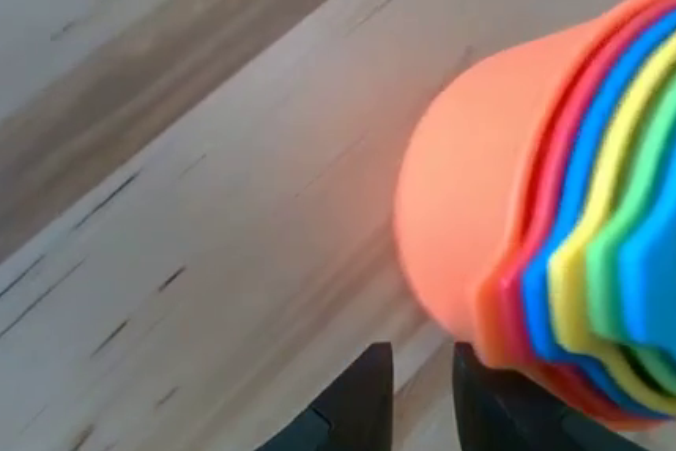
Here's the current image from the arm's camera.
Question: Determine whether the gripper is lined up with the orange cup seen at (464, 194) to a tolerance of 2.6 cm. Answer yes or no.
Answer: No

